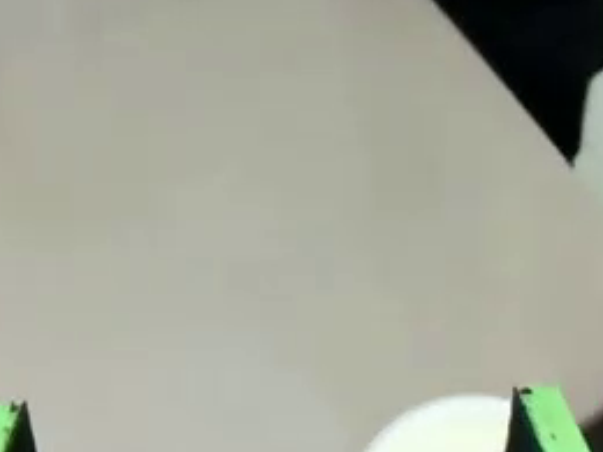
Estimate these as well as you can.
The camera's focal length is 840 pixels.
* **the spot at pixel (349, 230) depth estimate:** 50 cm
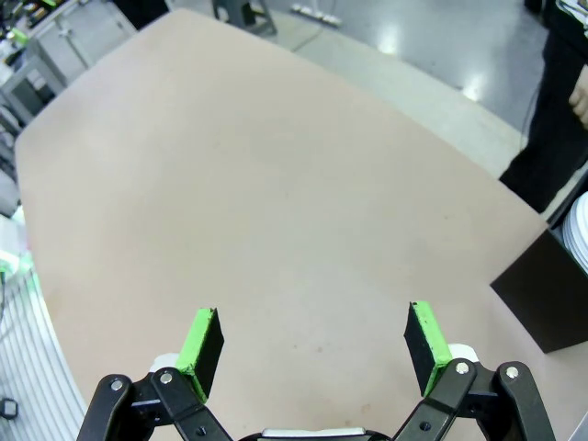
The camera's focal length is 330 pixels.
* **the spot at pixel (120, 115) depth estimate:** 58 cm
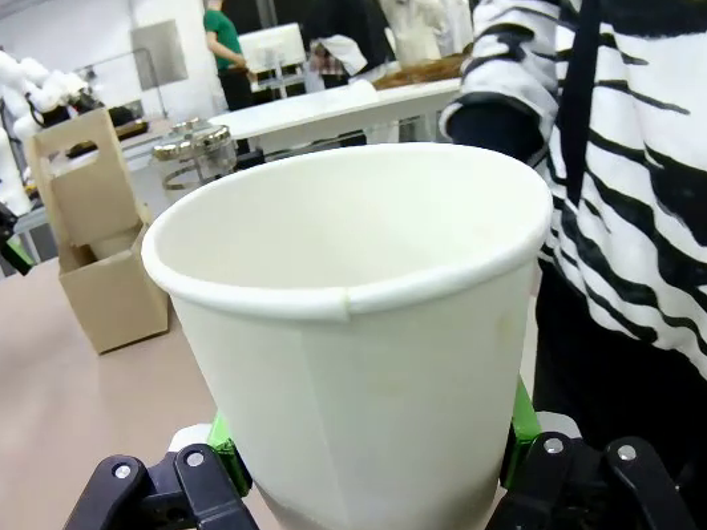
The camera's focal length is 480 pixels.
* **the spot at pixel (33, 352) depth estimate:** 46 cm
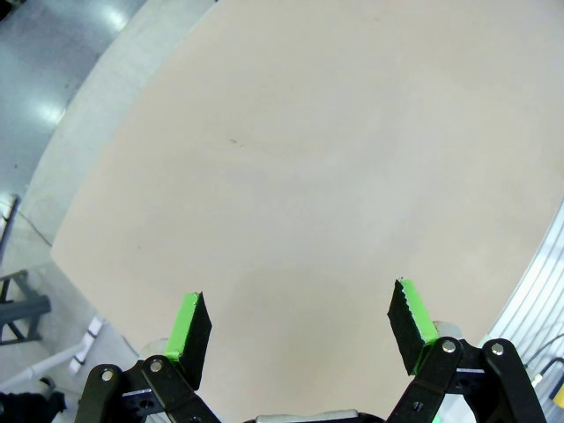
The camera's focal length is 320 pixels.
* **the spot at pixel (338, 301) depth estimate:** 38 cm
